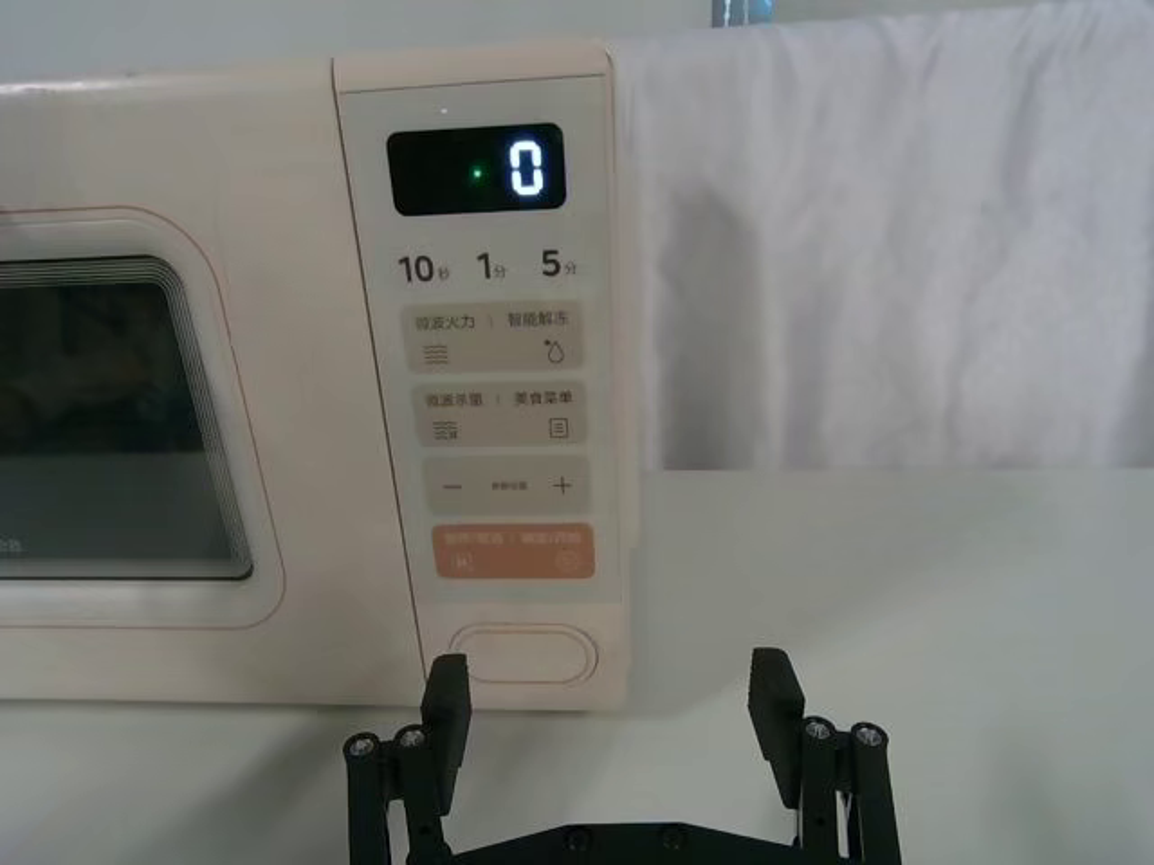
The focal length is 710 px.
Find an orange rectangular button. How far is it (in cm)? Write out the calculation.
Location: (511, 550)
Endpoints: (435, 553), (594, 550)
Apparent span = sqrt((594 - 435)**2 + (553 - 550)**2) = 159 px
Physical span ~ 5.8 cm
Depth = focal length * physical span / apparent span = 710 * 5.8 / 159 = 25.9 cm
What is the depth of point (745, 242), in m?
0.55
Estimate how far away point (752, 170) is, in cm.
52.7
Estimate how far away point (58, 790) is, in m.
0.27
